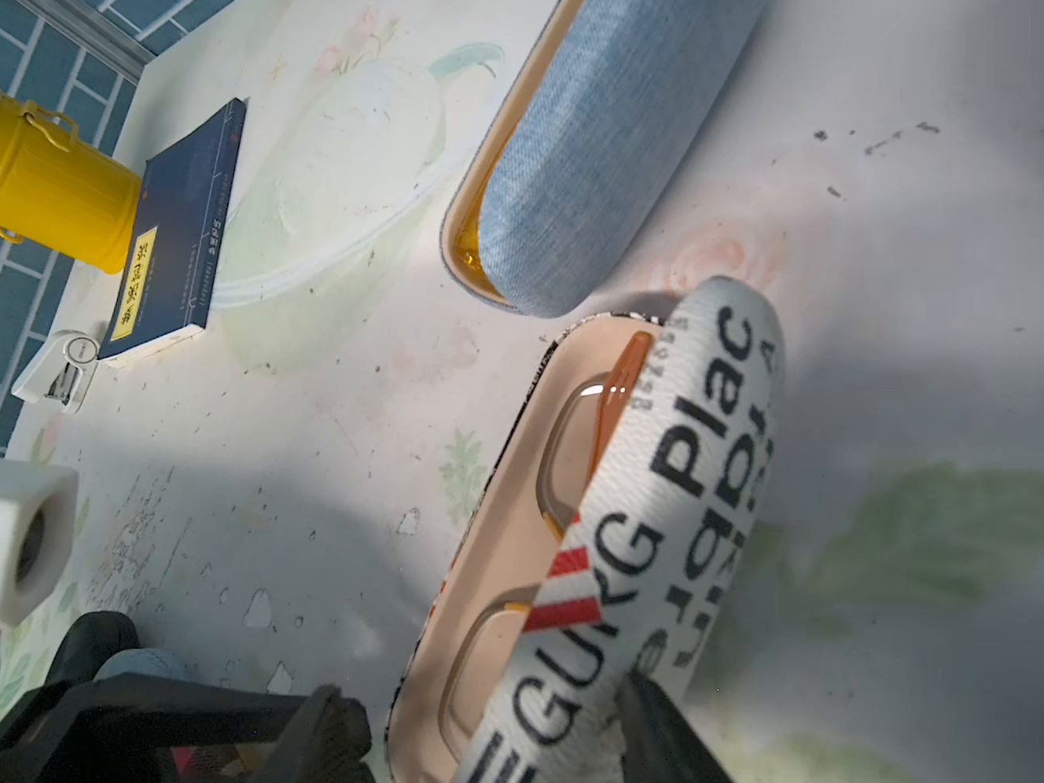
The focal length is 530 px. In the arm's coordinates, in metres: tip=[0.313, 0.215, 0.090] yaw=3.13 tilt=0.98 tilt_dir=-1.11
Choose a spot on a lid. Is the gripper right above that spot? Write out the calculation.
Lid: pixel (683, 437)
Where the gripper would land: (482, 703)
Offset right in the image ≈ 0.040 m
Offset up in the image ≈ 0.040 m
Image right, in the arm's axes = (cos(yaw), sin(yaw)) = (cos(3.13), sin(3.13)) = (-1.000, 0.012)
Image up, in the arm's axes = (-sin(yaw), cos(yaw)) = (-0.012, -1.000)
Move = offset right · image right + offset up · image up = 0.040 · (-1.000, 0.012) + 0.040 · (-0.012, -1.000) = (-0.040, -0.040) m
New position = tip + move = (0.313, 0.215) + (-0.040, -0.040) = (0.273, 0.175) m
Distance to move = √((-0.040)² + (-0.040)²) = 0.057 m
Lined up (within 0.02 m)? 0.057 ≥ 0.02, so no
